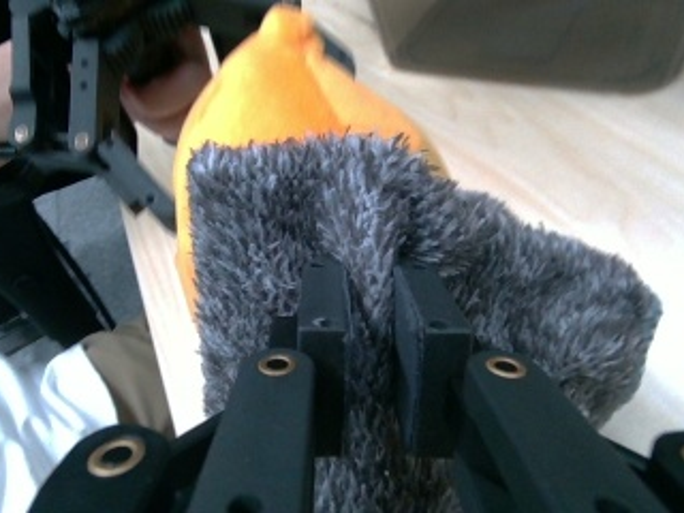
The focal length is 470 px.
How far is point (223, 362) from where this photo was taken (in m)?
0.098

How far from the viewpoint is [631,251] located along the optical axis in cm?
22.4

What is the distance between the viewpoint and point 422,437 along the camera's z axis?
0.251 ft

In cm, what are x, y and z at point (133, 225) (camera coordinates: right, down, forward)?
(-15.3, -2.3, 33.3)

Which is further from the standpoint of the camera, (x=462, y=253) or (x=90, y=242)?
(x=90, y=242)

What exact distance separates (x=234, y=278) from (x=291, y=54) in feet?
0.300

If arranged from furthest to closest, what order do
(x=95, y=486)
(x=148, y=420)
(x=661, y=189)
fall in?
(x=148, y=420), (x=661, y=189), (x=95, y=486)

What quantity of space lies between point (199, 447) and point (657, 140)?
0.288 m

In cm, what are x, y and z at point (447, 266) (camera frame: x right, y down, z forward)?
(2.2, 0.2, 9.9)

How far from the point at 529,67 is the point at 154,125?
242 mm

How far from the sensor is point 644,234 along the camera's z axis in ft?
0.749

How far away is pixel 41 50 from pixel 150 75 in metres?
0.049

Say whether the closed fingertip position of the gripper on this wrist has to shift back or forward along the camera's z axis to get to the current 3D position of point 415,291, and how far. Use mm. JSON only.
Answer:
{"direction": "back", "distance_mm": 30}

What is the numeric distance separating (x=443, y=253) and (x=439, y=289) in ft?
0.052

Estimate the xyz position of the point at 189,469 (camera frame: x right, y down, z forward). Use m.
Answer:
(-0.021, 0.029, 0.062)

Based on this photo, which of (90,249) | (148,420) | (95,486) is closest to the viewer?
(95,486)

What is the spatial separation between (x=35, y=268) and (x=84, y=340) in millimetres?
124

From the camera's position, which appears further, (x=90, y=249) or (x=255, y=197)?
(x=90, y=249)

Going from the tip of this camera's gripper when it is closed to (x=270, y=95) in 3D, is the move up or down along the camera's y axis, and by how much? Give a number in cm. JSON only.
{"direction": "up", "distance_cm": 5.7}

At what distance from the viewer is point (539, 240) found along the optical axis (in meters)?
0.112

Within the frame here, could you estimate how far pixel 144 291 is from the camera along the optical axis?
290 mm

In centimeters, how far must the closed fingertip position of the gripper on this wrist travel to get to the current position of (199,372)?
16.3

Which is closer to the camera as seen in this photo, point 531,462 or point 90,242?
point 531,462

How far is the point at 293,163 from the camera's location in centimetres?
9.5

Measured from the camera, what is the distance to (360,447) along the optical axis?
87mm

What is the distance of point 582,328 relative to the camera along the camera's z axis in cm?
10.5

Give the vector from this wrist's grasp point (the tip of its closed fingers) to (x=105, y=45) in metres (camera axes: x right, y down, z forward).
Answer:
(-0.095, -0.089, 0.063)
